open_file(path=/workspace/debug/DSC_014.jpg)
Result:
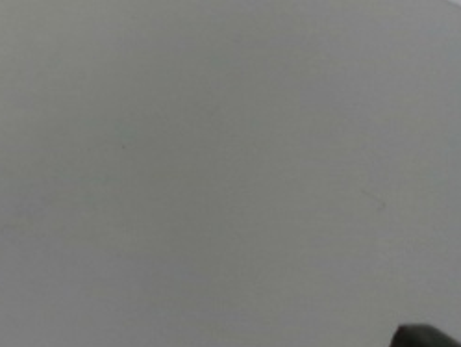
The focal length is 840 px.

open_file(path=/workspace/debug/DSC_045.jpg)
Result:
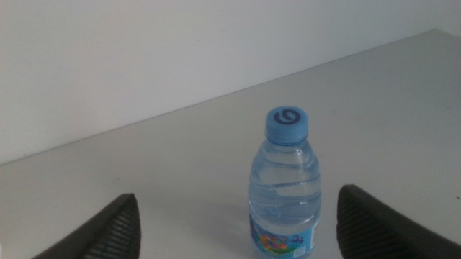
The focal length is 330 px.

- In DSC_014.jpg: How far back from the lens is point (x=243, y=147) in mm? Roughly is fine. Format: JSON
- {"estimate_mm": 501}
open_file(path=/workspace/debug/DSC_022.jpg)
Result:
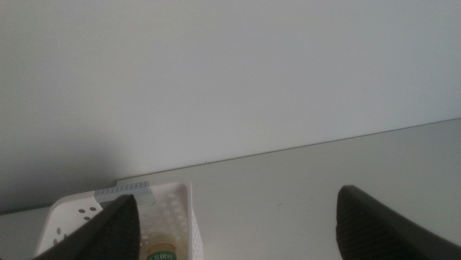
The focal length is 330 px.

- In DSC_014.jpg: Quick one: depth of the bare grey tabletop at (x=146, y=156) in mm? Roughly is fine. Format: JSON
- {"estimate_mm": 485}
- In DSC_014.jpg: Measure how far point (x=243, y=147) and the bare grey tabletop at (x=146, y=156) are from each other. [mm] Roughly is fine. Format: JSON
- {"estimate_mm": 58}
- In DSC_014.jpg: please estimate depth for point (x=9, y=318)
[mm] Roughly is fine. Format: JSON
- {"estimate_mm": 394}
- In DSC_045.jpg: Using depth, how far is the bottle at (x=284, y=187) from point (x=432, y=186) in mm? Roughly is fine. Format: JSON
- {"estimate_mm": 234}
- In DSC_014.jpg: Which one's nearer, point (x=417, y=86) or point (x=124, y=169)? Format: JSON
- {"estimate": "point (x=124, y=169)"}
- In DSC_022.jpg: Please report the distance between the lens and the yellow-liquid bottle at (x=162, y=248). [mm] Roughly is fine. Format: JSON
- {"estimate_mm": 473}
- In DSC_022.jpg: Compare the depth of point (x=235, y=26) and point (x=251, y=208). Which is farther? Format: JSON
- {"estimate": "point (x=251, y=208)"}
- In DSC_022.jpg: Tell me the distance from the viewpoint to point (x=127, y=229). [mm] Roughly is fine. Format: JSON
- {"estimate_mm": 105}
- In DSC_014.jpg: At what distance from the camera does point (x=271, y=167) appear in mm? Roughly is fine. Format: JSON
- {"estimate_mm": 492}
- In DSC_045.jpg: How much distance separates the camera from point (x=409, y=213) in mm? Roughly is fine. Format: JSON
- {"estimate_mm": 362}
